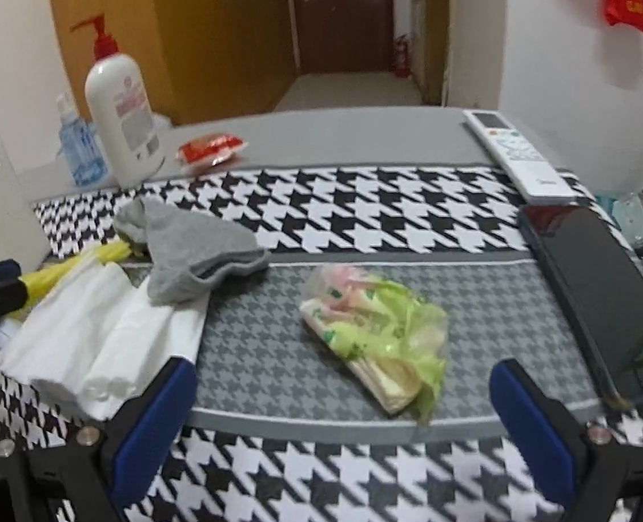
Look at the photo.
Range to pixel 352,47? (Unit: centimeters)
approximately 318.5 centimeters
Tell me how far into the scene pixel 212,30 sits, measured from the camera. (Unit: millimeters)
approximately 1489 millimeters
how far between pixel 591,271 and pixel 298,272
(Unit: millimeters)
approximately 193 millimeters
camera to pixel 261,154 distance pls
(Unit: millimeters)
approximately 355 millimeters
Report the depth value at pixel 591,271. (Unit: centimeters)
approximately 17.6 centimeters
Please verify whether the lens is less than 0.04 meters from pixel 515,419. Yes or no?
no
